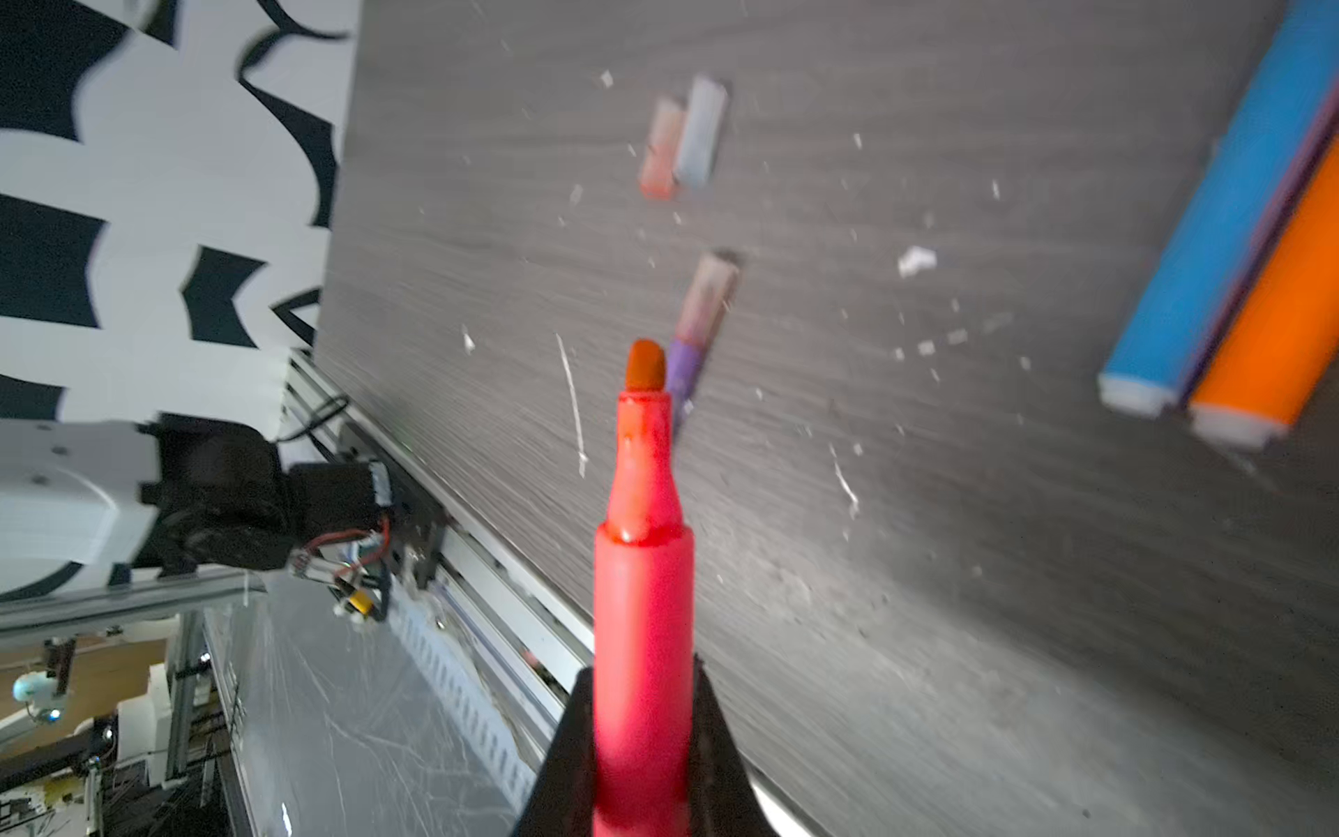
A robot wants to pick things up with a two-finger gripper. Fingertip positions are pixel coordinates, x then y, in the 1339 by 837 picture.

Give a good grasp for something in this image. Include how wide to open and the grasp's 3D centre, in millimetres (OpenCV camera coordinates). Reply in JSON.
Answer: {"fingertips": [[681, 234], [684, 67]], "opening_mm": 74, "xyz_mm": [19, -119, 219]}

